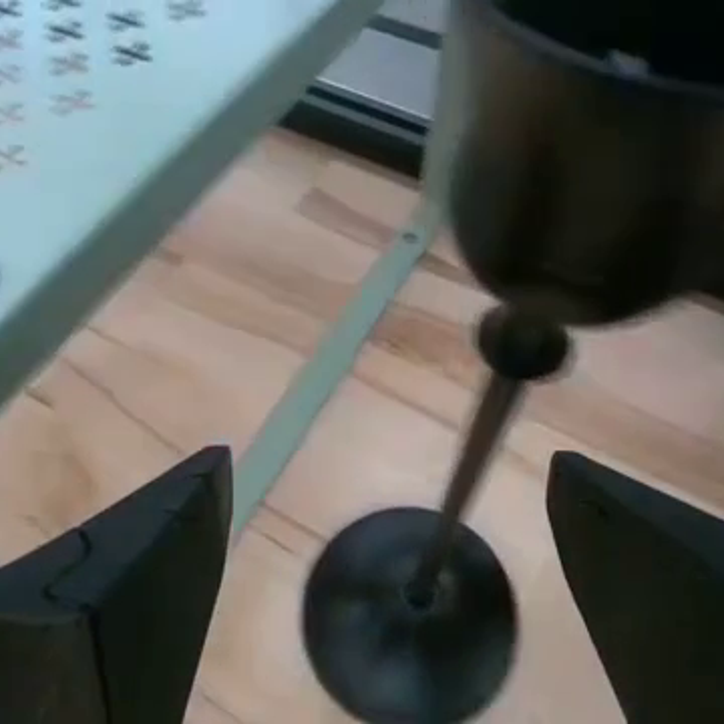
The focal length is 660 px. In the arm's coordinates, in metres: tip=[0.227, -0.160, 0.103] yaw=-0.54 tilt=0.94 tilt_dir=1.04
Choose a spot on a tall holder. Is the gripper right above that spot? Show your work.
Tall holder: at (407, 610)
Going straight down, the gripper lands at: (366, 623)
Gap right in the picture ≈ 0.013 m
Gap up in the picture ≈ 0.004 m
Picture right, in the arm's axes = (cos(yaw), sin(yaw)) = (cos(-0.54), sin(-0.54)) = (0.858, -0.514)
Picture up, in the arm's axes = (-sin(yaw), cos(yaw)) = (0.514, 0.858)
Move = gap right * picture right + gap up * picture up = 0.013 * (0.858, -0.514) + 0.004 * (0.514, 0.858) = (0.013, -0.003) m
Goal = tip + move = (0.227, -0.160) + (0.013, -0.003) = (0.240, -0.163) m
Length of the move = sqrt(0.013^2 + (-0.003)^2) = 0.013 m
Lined up (within 0.02 m)? 0.013 < 0.02, so yes
